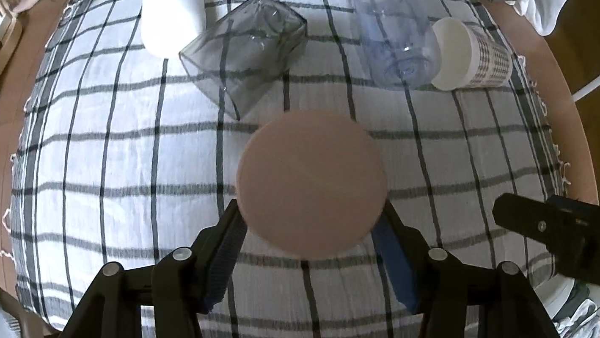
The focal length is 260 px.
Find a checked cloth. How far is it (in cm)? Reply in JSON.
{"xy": [101, 147], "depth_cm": 18.9}
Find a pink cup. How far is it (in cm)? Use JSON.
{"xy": [311, 185], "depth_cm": 8.2}
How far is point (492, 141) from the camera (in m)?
0.230
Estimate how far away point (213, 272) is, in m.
0.070
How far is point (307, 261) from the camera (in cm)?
17.8
